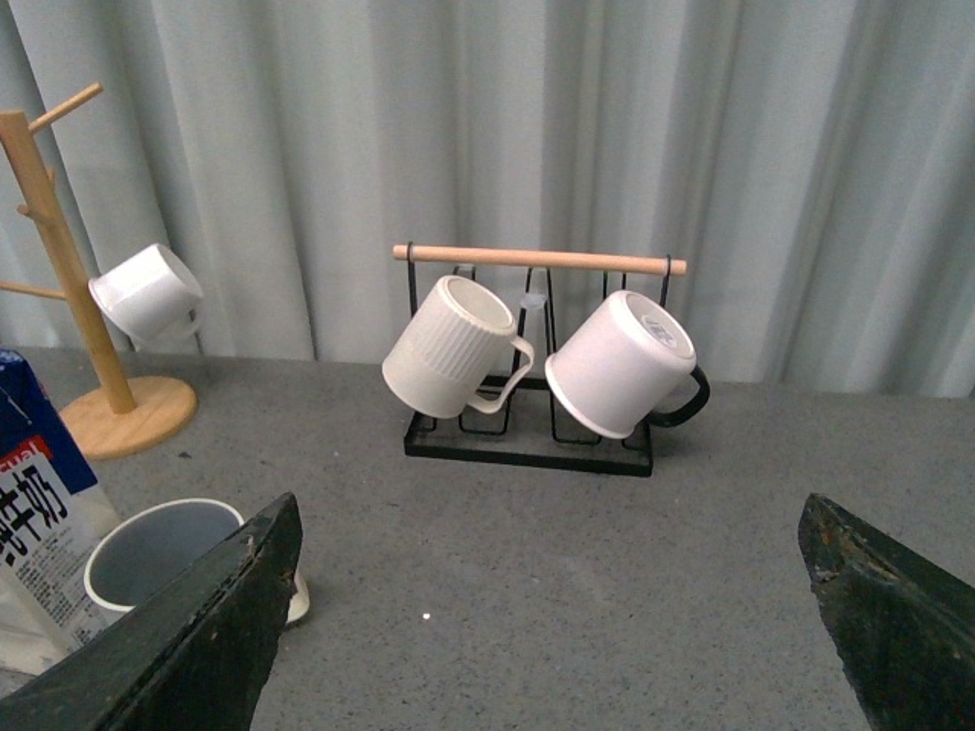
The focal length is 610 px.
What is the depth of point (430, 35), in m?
0.536
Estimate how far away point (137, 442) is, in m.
0.565
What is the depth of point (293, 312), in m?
0.683
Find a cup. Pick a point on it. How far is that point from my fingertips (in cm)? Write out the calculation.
Where the fingertips would meet: pixel (536, 509), depth: about 10.0 cm
Cup: pixel (437, 364), depth: about 48.6 cm
Forward = object depth - fingertip depth = 48.6 - 10.0 = 38.6 cm
Right of the fingertips: about -4.8 cm
Down from the fingertips: about -2.9 cm
Total distance = sqrt(forward^2 + right^2 + down^2) = sqrt(38.6^2 + (-4.8)^2 + (-2.9)^2) = 39.0 cm
